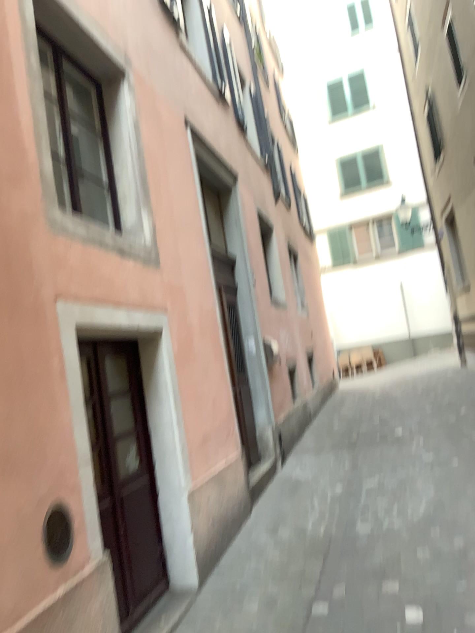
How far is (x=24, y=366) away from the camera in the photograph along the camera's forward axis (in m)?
2.08

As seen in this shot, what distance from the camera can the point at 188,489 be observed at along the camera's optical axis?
3406 mm

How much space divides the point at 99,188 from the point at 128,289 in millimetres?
1088

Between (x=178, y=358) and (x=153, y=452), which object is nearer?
(x=153, y=452)

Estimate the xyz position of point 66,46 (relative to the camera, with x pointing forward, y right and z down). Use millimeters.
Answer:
(3182, -1029, -1606)

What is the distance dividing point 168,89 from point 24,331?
3.44 m

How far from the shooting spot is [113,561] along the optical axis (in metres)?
2.87

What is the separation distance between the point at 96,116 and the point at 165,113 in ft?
2.50

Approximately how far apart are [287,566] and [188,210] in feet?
9.28

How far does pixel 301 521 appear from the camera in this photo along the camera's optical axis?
4297 millimetres

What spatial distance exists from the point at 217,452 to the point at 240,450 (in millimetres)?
734

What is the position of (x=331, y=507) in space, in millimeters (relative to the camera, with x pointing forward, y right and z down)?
(4555, 799, 1650)

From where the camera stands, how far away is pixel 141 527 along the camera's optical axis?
316 cm

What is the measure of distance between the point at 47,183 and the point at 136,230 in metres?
1.05

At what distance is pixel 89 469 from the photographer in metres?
2.38

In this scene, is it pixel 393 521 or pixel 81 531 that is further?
pixel 393 521

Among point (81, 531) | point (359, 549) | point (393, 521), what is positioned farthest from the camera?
point (393, 521)

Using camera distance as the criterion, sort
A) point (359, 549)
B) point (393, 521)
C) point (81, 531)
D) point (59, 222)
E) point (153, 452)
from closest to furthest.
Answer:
point (81, 531), point (59, 222), point (153, 452), point (359, 549), point (393, 521)

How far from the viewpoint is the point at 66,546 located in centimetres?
214

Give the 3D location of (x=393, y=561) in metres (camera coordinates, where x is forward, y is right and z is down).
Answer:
(3.40, 0.99, 1.58)

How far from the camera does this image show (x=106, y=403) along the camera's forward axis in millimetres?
3096

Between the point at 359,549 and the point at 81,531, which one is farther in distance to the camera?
the point at 359,549

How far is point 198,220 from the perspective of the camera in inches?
184
